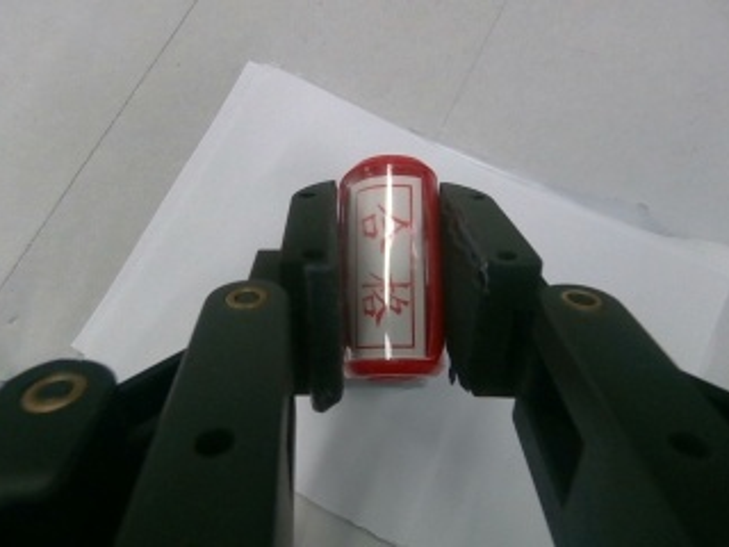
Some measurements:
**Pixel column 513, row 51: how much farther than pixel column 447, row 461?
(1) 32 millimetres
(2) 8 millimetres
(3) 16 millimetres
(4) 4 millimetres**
(1)

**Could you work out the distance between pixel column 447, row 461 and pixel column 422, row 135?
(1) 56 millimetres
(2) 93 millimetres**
(2)

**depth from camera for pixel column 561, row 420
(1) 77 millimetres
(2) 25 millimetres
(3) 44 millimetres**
(1)

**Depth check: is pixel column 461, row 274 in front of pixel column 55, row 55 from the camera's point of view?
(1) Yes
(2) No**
(1)

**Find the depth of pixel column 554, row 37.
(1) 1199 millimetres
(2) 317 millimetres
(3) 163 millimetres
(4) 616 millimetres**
(3)

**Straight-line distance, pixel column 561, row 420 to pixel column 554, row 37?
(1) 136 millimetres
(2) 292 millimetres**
(1)

